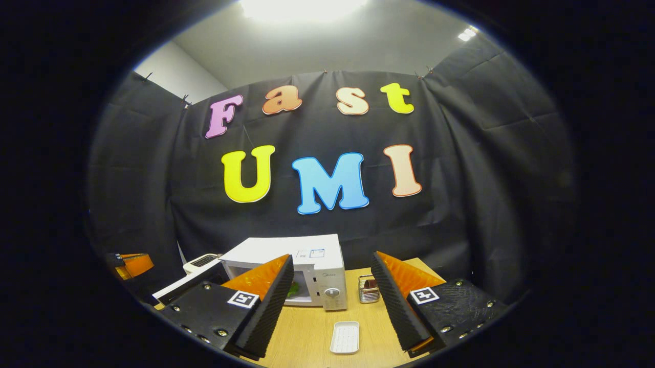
- Range to point [363, 108]?
[A] 78.5 centimeters [B] 46.6 centimeters
- A
- Need to know how much deeper point [319, 139] is than point [333, 288].
[A] 17.2 centimeters [B] 37.5 centimeters
- B
- the camera and point [240, 211] less than 120 centimeters apart?
[A] No [B] Yes
- B
- State how much farther from the camera point [243, 78] is than point [363, 238].
[A] 40.7 centimeters [B] 70.4 centimeters [C] 23.5 centimeters
- B
- depth from camera for point [269, 161]
[A] 143.6 centimeters [B] 74.2 centimeters
- B
- how far between point [240, 211] and point [333, 288]
[A] 128.9 centimeters [B] 280.5 centimeters [C] 27.2 centimeters [D] 59.2 centimeters
- D
